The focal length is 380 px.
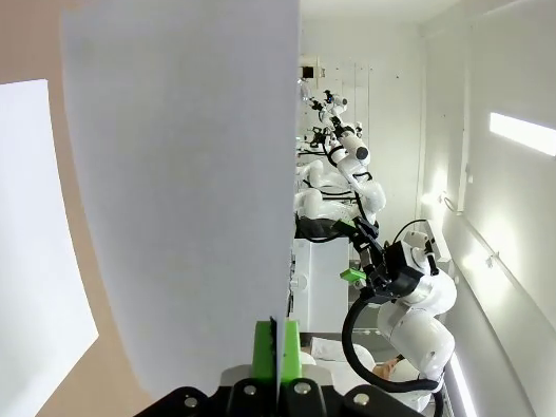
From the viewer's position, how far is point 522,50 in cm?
221.4

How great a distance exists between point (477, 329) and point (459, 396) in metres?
0.854

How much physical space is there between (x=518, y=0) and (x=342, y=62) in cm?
239.0

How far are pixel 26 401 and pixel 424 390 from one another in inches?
27.06

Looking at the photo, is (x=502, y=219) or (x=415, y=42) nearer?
(x=502, y=219)

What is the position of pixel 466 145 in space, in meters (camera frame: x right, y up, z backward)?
(1.850, 0.633, -3.394)

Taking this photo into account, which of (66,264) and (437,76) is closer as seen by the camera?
(66,264)

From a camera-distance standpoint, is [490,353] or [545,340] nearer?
[545,340]

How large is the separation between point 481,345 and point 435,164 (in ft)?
7.096

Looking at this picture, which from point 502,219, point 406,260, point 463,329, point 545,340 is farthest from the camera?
point 463,329

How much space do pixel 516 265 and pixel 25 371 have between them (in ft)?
10.266

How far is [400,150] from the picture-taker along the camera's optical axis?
14.759 feet

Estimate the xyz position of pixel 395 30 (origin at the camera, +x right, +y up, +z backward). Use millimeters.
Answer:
(1403, 2137, -4076)

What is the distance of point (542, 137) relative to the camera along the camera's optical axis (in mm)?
2140

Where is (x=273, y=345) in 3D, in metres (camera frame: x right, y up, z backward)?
(-0.001, -0.046, -0.122)

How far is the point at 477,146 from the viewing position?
318.2 cm

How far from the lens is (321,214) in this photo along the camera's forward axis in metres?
2.341

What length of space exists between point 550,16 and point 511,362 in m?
2.587

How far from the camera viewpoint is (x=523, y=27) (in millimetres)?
2137

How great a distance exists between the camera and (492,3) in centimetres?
247.2

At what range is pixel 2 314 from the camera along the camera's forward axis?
0.254 meters

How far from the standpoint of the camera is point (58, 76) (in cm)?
32.8

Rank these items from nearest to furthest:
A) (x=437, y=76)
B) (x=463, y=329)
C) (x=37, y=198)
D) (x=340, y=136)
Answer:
(x=37, y=198), (x=340, y=136), (x=463, y=329), (x=437, y=76)
